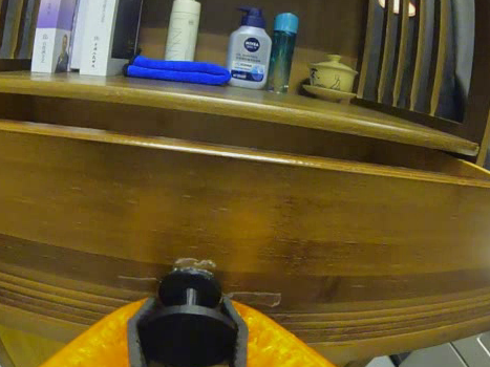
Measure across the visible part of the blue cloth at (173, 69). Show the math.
True span ≈ 13.0 cm
Edge pixels: (128, 65), (229, 76)
Span in pixels = √((229 - 128)² + (76 - 65)²) = 102 px
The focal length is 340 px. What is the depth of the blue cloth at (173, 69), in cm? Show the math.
Depth = focal length × true span / span in pixels = 340 × 13.0 / 102 = 43.3 cm
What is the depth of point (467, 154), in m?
0.254
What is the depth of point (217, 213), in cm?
13.3
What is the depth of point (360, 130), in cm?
26.0
